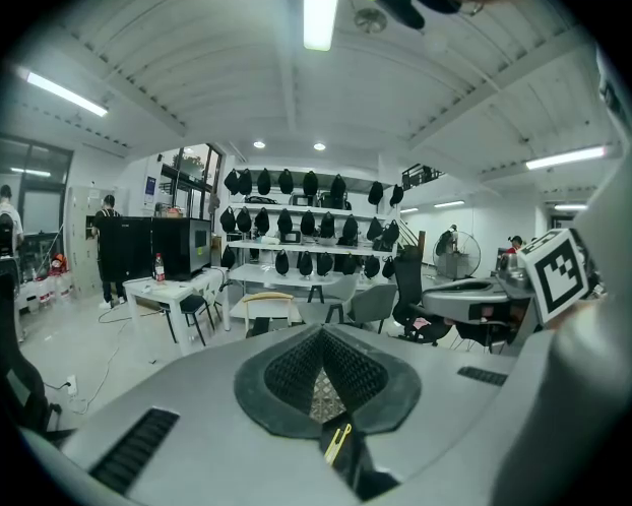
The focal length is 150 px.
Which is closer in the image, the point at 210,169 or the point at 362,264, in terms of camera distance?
the point at 362,264

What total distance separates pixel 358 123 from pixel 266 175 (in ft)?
5.330

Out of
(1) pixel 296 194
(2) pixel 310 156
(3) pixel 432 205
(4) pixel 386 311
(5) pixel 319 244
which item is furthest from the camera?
(2) pixel 310 156

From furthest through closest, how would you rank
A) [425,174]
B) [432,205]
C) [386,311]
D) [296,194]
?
1. [432,205]
2. [425,174]
3. [296,194]
4. [386,311]

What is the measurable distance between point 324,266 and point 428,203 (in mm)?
5753

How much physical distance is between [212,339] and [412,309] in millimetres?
1993

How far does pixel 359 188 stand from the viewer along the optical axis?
6.187 feet

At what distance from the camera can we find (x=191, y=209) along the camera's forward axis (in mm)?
4351

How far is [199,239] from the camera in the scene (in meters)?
1.064

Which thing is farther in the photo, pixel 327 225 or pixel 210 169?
pixel 210 169

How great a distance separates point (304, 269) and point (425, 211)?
6.013 m

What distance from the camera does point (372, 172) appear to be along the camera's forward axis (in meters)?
6.486

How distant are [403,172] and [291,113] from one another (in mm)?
5665

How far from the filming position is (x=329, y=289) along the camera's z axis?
63.02 inches

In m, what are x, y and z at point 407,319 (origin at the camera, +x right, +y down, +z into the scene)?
(0.826, 0.603, 1.200)

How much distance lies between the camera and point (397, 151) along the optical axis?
2.013 meters

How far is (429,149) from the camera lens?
74.52 inches

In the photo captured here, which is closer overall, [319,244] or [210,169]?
[319,244]

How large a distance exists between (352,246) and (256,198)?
127.2 cm

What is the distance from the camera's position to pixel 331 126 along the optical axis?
189.0 cm

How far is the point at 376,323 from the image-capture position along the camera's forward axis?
191.4cm

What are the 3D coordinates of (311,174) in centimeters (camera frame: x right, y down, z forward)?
(-4.6, -78.5, 142.6)

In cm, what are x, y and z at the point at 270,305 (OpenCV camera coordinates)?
(-60.5, 70.2, 195.4)
